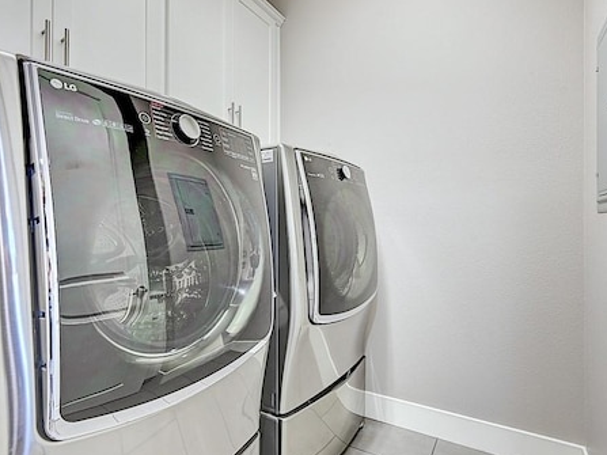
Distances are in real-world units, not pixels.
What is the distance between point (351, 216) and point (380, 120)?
803 mm

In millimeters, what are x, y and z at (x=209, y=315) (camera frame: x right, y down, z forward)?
(-243, 230, 981)

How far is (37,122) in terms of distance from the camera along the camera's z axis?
654mm

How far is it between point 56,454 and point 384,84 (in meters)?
2.16

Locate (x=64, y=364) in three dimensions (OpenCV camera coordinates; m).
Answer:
(-0.42, 0.24, 0.66)

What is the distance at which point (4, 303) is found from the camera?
61 cm

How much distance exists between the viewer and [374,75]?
2219 millimetres

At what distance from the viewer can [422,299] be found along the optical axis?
206 cm

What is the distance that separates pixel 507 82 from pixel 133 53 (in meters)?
1.76

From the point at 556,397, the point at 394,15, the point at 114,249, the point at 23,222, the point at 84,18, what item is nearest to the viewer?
the point at 23,222

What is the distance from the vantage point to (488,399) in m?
1.88

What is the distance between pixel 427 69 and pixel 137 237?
186cm

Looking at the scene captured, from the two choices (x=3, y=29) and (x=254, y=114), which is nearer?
(x=3, y=29)

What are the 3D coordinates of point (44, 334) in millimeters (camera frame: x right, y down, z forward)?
(-435, 180, 638)

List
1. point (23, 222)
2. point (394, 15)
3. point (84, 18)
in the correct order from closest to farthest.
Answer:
point (23, 222) → point (84, 18) → point (394, 15)

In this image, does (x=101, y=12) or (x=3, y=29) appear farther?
(x=101, y=12)

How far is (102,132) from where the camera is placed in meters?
0.75

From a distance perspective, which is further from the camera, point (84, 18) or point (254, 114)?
point (254, 114)

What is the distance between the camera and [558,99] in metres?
1.73

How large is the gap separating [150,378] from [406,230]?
5.30ft

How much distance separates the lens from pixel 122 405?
76 centimetres

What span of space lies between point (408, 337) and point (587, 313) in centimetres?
85

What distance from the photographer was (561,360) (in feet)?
5.65
